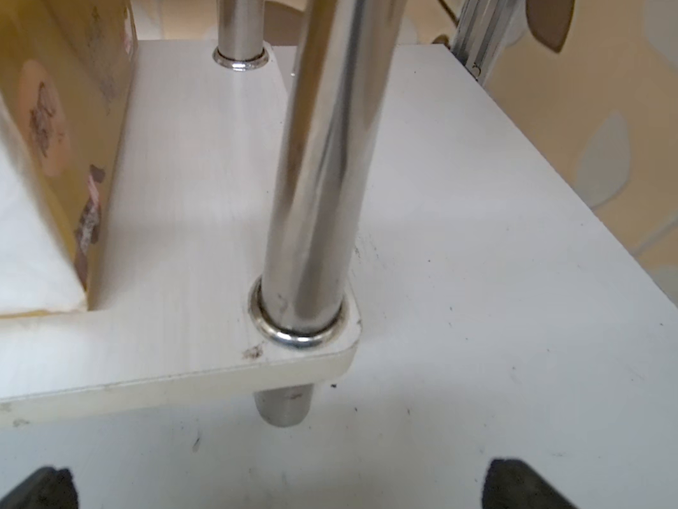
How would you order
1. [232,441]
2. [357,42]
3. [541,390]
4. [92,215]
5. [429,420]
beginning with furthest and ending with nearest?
[541,390]
[429,420]
[232,441]
[92,215]
[357,42]

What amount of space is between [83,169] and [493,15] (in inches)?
17.11

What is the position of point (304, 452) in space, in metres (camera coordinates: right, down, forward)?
(-0.016, 0.076, 0.178)

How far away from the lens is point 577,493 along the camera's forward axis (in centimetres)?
19.6

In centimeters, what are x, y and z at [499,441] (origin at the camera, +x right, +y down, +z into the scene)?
(6.7, 7.6, 20.3)

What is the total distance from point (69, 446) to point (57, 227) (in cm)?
10.8

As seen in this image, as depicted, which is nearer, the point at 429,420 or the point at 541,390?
the point at 429,420

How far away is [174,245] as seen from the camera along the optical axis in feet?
0.476

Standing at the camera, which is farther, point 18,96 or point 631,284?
point 631,284

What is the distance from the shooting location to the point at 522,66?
420 millimetres

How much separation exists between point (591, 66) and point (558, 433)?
27.1 centimetres

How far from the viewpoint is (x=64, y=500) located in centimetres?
8.8

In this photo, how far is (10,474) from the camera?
144 millimetres

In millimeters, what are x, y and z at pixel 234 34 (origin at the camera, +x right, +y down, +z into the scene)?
(-57, -109, 221)

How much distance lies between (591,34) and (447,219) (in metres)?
0.190

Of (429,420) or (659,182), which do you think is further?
(659,182)

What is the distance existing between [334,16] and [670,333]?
0.279m

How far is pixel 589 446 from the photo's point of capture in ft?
0.696

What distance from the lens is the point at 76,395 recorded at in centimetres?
10.5

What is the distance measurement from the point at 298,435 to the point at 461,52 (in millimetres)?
424

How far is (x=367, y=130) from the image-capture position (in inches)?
3.56

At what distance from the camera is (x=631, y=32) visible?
331mm

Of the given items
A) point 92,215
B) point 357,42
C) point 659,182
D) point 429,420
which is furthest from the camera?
point 659,182
